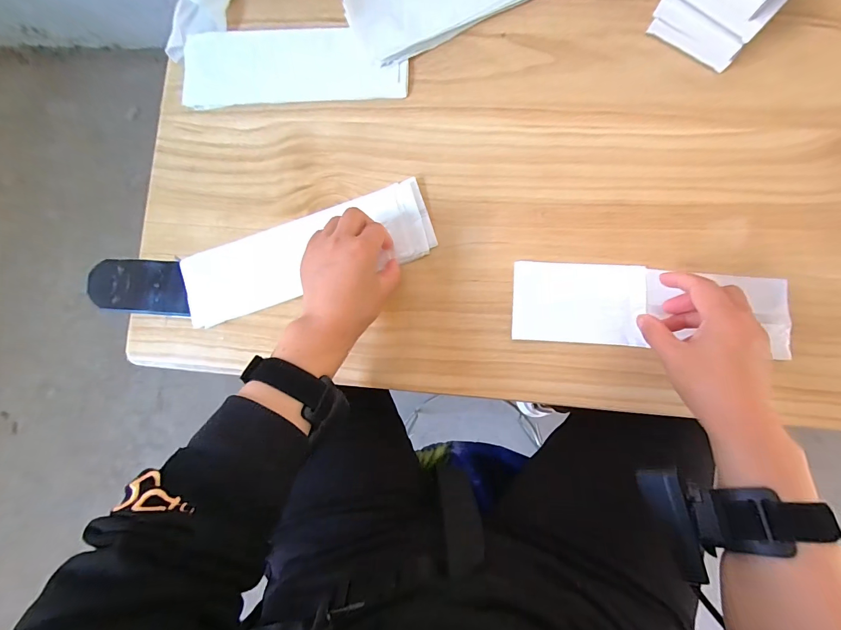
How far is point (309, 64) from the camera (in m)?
0.404
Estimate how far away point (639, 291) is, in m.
0.357
